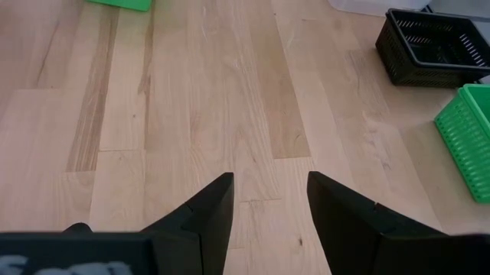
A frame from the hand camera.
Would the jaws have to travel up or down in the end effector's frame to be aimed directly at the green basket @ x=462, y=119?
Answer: down
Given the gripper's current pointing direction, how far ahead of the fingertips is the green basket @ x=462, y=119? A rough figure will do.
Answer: ~21 centimetres
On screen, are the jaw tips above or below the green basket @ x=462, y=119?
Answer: below
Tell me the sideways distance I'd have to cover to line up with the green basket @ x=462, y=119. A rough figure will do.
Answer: 26 centimetres right
